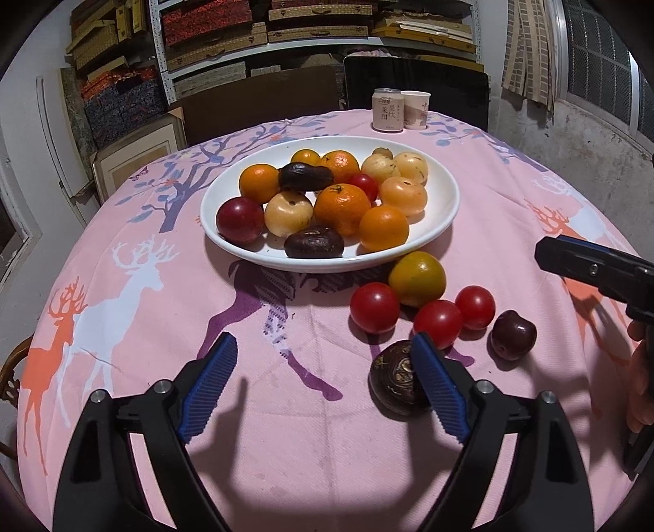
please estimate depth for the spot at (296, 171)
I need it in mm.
186
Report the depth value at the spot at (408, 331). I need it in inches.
6.0
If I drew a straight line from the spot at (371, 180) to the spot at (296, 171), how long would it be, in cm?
7.5
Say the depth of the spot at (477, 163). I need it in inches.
12.4
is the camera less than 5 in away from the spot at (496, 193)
no
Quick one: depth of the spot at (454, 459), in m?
0.090
